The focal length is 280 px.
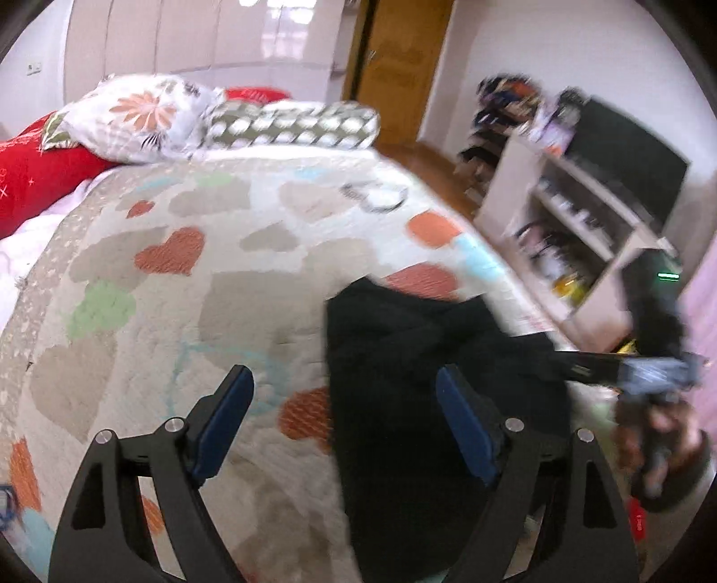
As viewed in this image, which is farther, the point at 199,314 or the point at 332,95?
the point at 332,95

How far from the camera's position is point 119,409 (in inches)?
5.71

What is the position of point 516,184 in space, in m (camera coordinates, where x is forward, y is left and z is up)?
(1.231, -0.954, 0.606)

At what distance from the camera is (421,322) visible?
0.224 meters

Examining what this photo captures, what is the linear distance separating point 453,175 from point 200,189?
2.322 metres

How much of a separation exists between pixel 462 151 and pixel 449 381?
2.305 meters

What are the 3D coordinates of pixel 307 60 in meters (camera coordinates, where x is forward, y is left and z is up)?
(1.405, 0.260, 1.629)

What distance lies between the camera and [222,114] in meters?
0.458

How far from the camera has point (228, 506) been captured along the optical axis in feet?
0.404

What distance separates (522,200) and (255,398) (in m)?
1.581

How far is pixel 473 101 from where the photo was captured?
1875 millimetres

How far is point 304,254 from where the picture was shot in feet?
0.979

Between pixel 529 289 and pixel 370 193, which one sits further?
pixel 529 289

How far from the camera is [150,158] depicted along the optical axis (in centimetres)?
42.1

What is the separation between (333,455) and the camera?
16.3 centimetres

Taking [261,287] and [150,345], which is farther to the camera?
[261,287]

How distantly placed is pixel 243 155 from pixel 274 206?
0.250 meters
